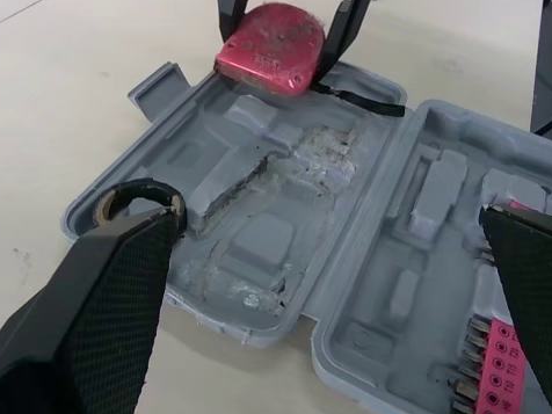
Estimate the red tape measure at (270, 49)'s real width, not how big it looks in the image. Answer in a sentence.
The red tape measure at (270, 49) has a width of 5.5 cm.
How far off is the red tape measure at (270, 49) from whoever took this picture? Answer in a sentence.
The picture puts the red tape measure at (270, 49) at a depth of 27.8 cm.
